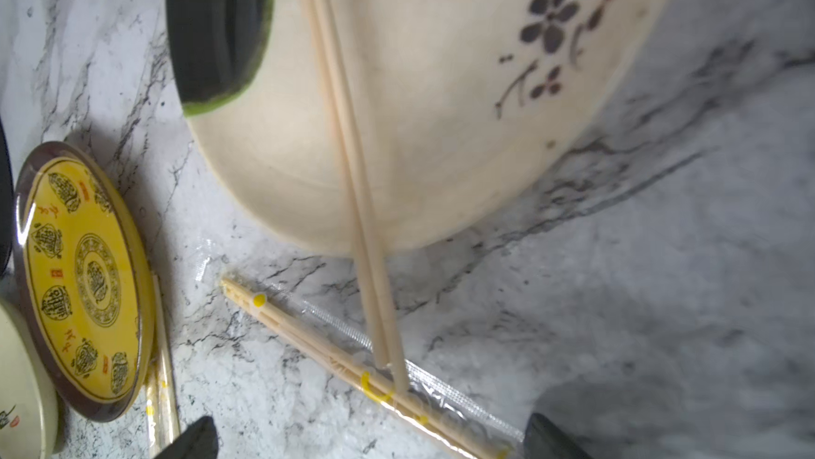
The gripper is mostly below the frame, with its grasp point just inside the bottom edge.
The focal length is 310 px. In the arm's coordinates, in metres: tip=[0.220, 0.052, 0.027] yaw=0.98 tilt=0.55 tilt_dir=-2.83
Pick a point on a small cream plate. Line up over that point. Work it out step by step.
Small cream plate: at (15, 394)
Where the gripper would land: (399, 399)
Error right in the picture ≈ -0.376 m
Error up in the picture ≈ -0.095 m
Picture right, in the arm's axes = (cos(yaw), sin(yaw)) = (cos(0.98), sin(0.98)) = (0.557, 0.830)
Picture up, in the arm's axes = (-sin(yaw), cos(yaw)) = (-0.830, 0.557)
Move = error right × picture right + error up × picture up = -0.376 × (0.557, 0.830) + (-0.095) × (-0.830, 0.557) = (-0.131, -0.365) m
New position = tip + move = (0.220, 0.052) + (-0.131, -0.365) = (0.089, -0.313) m
Length of the move = √((-0.131)² + (-0.365)²) = 0.388 m
Already lined up (within 0.02 m)? 0.388 ≥ 0.02, so no
